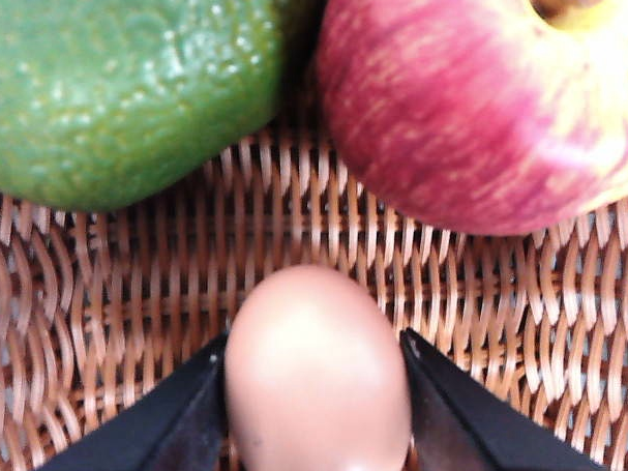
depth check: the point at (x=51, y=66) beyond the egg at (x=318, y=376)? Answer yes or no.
No
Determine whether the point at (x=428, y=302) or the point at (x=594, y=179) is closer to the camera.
point at (x=594, y=179)
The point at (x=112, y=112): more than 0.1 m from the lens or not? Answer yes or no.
No
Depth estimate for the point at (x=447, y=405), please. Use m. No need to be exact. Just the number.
0.09
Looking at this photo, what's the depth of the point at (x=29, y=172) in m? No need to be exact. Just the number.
0.08
